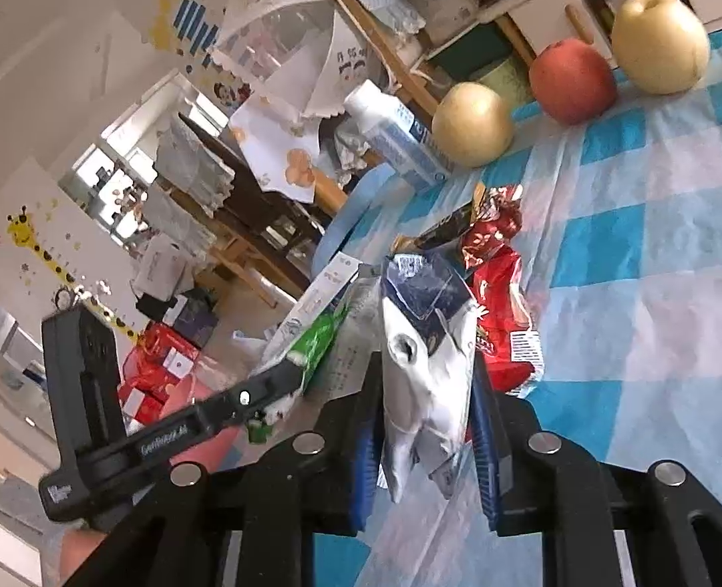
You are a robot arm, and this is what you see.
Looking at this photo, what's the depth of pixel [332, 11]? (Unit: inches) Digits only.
44.9

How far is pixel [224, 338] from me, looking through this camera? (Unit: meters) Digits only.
2.833

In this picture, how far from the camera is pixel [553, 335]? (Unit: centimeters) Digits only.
19.8

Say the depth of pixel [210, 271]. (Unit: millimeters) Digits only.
3623

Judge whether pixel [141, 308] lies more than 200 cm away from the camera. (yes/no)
Yes.

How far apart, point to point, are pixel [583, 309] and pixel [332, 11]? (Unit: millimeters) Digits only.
1359

